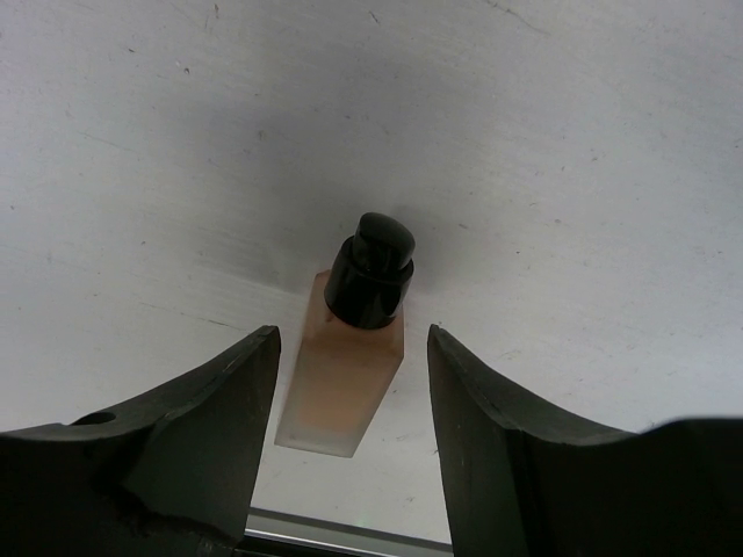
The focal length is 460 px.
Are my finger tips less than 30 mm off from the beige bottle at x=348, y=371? yep
